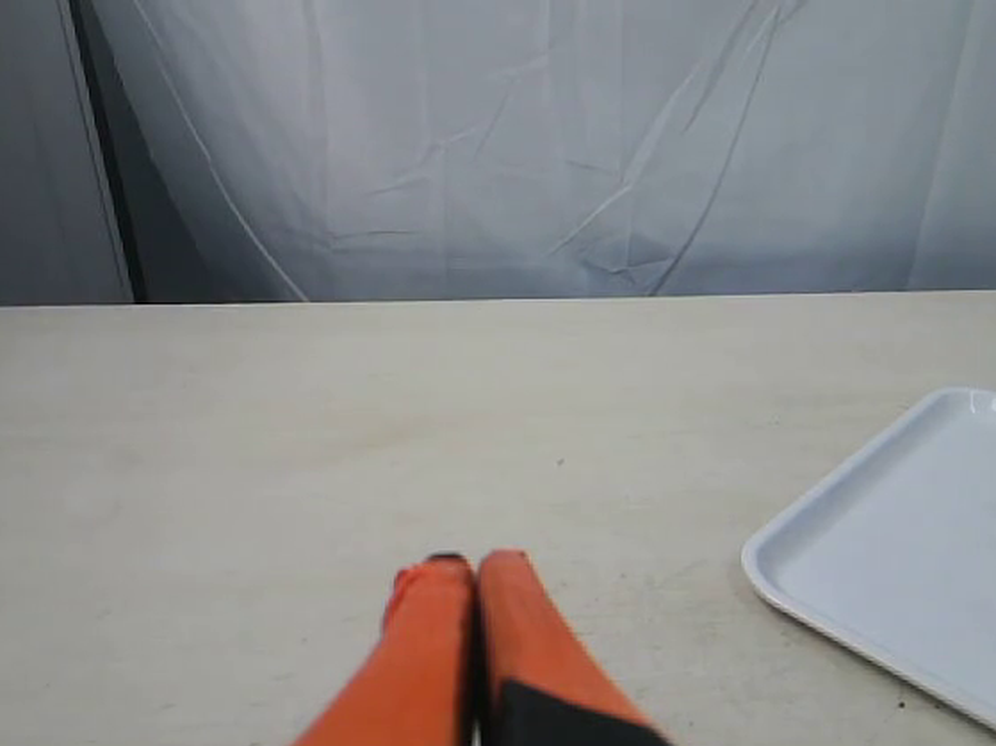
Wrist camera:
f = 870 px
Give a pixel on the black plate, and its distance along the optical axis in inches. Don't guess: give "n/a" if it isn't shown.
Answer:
n/a
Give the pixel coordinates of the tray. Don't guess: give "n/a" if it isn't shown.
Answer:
(914, 551)
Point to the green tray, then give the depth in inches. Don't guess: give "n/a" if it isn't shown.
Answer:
n/a
